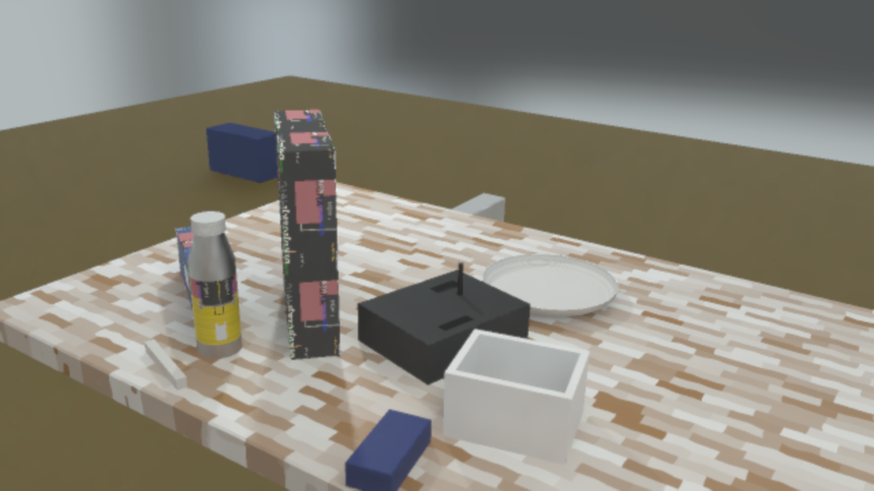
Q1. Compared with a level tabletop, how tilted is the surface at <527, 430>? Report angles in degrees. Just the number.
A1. 90

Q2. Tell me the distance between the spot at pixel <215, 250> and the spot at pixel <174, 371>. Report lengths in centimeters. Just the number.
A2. 11.4

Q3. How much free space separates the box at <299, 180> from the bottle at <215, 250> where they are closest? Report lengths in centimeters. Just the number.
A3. 4.5

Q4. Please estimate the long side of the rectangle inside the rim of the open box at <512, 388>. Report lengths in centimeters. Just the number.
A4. 8.8

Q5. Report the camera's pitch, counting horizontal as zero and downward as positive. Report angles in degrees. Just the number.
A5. 22

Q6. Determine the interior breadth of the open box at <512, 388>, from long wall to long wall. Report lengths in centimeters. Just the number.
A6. 6.5

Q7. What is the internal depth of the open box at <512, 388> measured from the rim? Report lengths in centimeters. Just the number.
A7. 5.3

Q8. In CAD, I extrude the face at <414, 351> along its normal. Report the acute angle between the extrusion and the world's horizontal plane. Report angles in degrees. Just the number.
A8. 0

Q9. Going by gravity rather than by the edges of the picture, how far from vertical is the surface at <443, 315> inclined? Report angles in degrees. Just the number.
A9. 89

